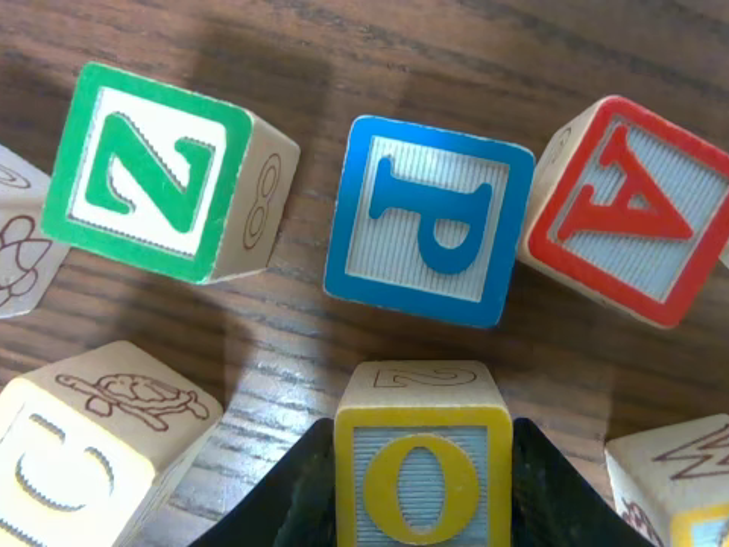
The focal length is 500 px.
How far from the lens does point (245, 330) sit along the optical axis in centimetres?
11.6

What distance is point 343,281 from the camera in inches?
3.21

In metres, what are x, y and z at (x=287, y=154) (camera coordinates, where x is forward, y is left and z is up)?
(0.101, 0.015, 0.024)

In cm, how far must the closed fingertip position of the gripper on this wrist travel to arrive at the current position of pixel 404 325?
2.8

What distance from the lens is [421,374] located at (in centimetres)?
9.9

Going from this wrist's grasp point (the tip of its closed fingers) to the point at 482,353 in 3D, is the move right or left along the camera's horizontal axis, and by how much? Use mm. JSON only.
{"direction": "right", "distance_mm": 18}

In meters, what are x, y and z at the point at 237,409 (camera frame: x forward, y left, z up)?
(0.118, 0.029, -0.032)

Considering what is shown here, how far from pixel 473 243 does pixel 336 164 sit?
4.5cm

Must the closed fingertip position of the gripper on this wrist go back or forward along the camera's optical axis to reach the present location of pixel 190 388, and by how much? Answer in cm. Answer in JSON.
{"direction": "forward", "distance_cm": 2.0}

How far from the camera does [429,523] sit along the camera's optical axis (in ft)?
0.26

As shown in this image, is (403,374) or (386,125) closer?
(386,125)

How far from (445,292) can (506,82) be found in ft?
0.18

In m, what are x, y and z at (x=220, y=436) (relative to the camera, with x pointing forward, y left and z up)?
(0.119, 0.033, -0.038)

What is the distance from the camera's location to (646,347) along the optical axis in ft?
0.34

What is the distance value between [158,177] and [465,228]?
5.1cm

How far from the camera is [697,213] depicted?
74 millimetres

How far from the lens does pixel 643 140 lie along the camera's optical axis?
7.4 centimetres

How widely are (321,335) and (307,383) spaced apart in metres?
0.01

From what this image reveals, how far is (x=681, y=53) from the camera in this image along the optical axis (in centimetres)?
10.0

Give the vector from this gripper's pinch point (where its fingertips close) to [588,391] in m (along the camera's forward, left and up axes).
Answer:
(0.013, -0.042, 0.007)

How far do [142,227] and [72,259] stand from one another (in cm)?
4.6

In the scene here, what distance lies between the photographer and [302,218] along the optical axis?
0.11 meters

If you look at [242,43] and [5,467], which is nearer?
[5,467]

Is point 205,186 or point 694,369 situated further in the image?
point 694,369
